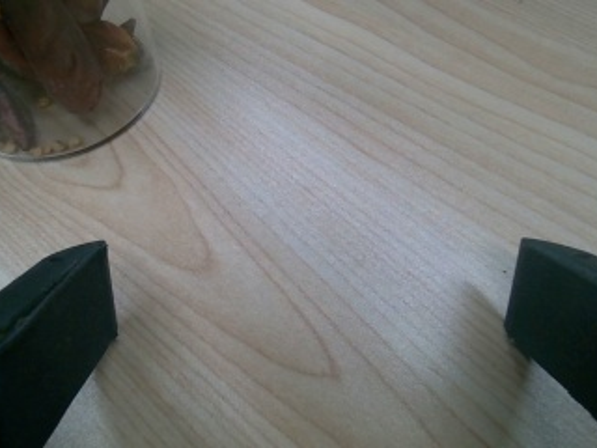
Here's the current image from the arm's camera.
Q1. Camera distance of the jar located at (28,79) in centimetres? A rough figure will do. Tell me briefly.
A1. Roughly 9cm from the viewpoint.

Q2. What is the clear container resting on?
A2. The clear container is resting on the pale wood-grain surface.

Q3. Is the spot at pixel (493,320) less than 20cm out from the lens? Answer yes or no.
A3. Yes

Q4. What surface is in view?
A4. A pale wood-grain surface

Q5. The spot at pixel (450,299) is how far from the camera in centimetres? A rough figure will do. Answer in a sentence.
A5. It's roughly 10cm from the lens.

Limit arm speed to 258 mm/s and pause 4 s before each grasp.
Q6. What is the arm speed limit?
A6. 258 mm/s

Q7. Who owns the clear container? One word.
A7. Unknown

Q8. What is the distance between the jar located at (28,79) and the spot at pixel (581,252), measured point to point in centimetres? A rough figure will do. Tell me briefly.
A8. 12cm or so.

